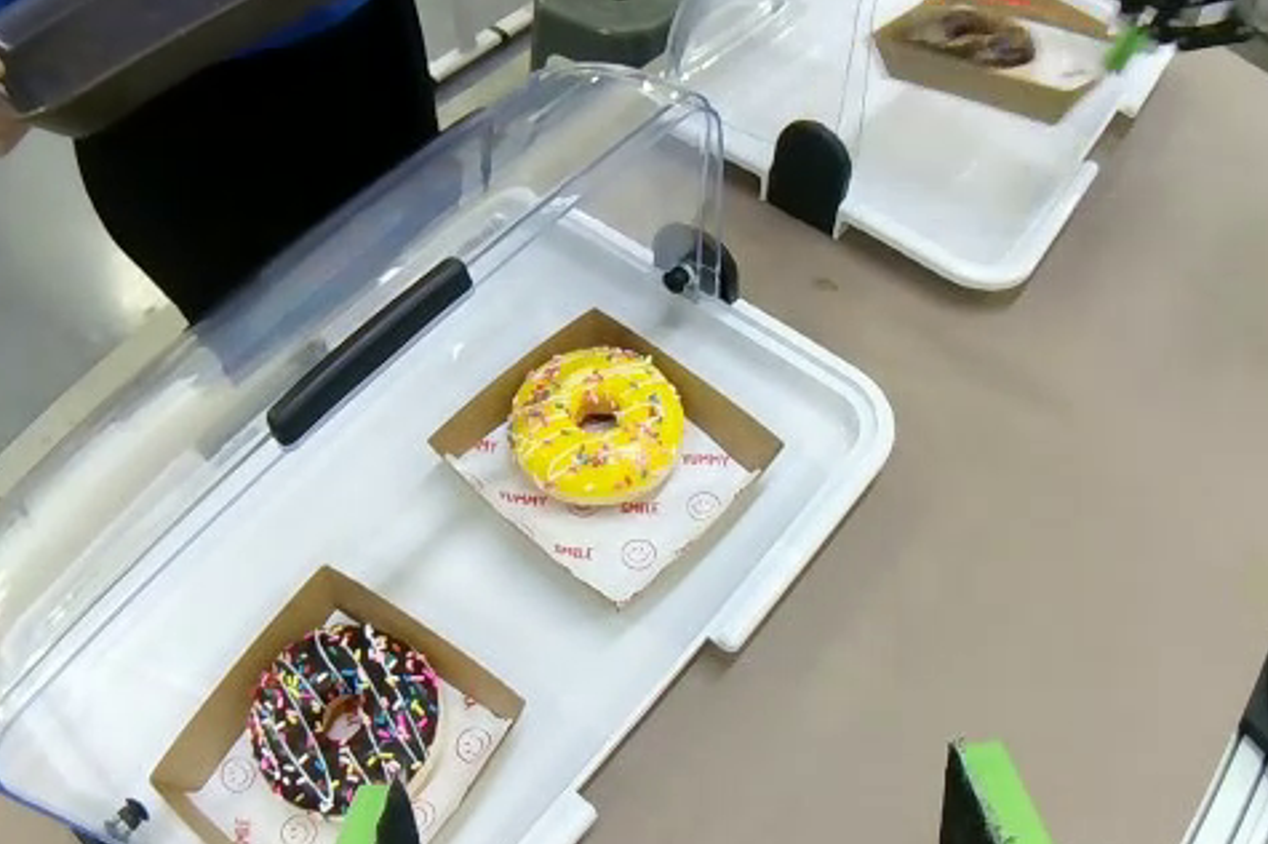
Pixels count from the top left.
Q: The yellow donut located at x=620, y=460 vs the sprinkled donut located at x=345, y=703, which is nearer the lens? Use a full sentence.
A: Of the yellow donut located at x=620, y=460 and the sprinkled donut located at x=345, y=703, the lower depth value goes to the sprinkled donut.
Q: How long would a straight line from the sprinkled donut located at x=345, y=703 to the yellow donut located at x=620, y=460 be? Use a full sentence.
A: The 3D distance between the sprinkled donut located at x=345, y=703 and the yellow donut located at x=620, y=460 comes to 0.182 m.
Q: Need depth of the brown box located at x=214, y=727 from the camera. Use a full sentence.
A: Along the camera's viewing axis, the brown box located at x=214, y=727 is 0.431 m out.
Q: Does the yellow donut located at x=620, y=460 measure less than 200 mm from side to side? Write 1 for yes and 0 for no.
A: 1
